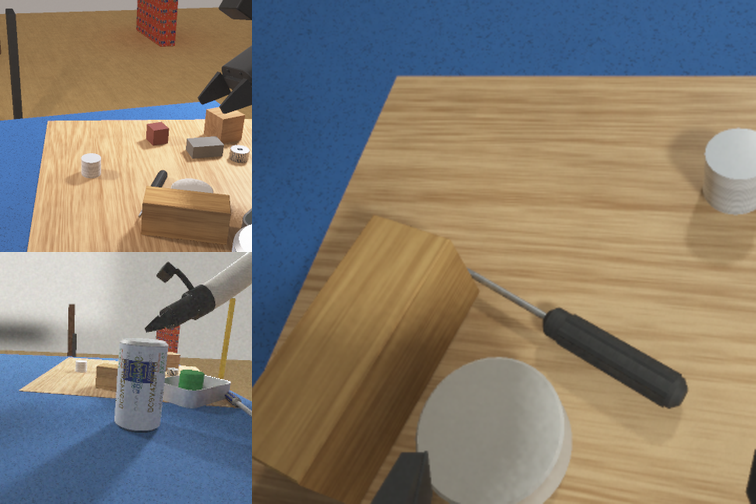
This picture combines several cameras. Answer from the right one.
Question: how far in front of the tool tip is the screwdriver seen at (605, 351), along the approach
[centimetres]
Answer: 11.5

Question: Is the cylinder seen at (494, 434) right of the gripper or left of it?
Answer: left

Question: How far is the block seen at (356, 362) from my fingertips? [centimetres]
Answer: 13.4

Question: Can you see if the screwdriver seen at (605, 351) is left of the fingertips?
Answer: No.

